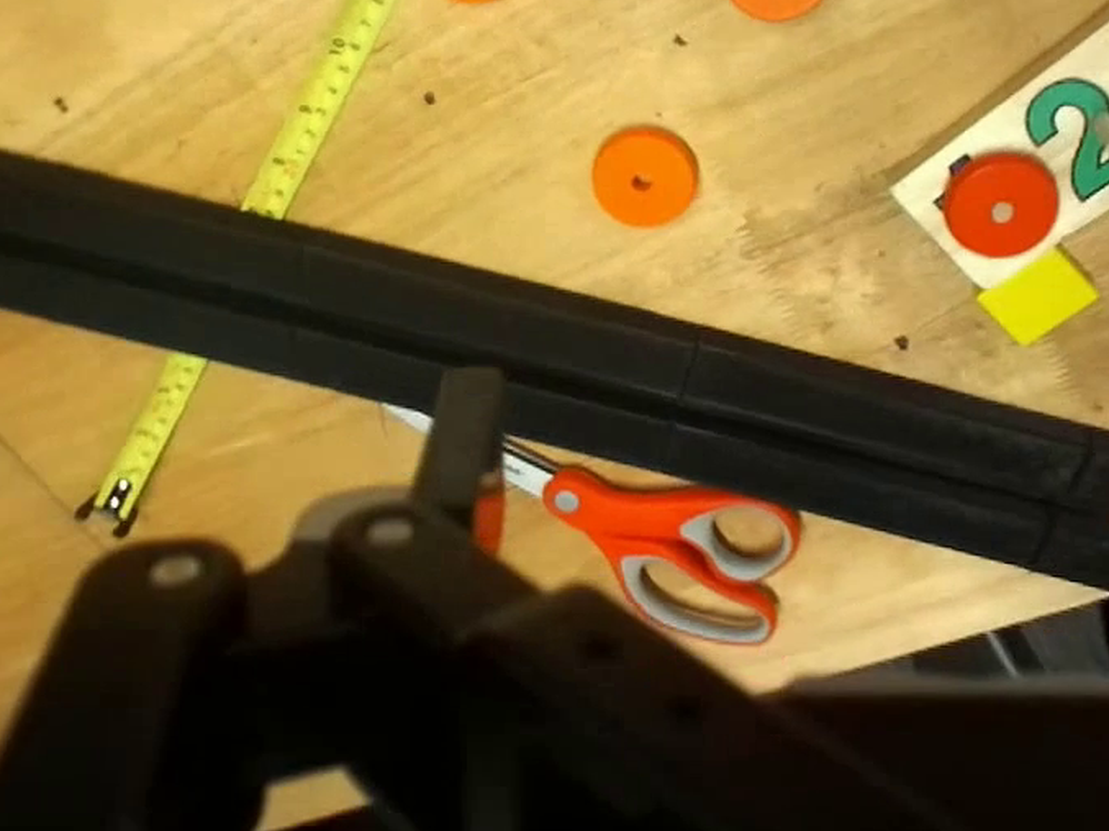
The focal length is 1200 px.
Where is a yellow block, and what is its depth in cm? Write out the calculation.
Pixel: (1045, 292)
Edges: (999, 322), (1078, 269)
Size in pixels = sqrt((1078 - 999)^2 + (322 - 269)^2) = 95 px
Actual size ≈ 3.3 cm
Depth = focal length * actual size / size in pixels = 1200 * 3.3 / 95 = 41.7 cm
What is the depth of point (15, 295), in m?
0.487
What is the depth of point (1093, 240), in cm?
42.4
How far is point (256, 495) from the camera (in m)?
0.540
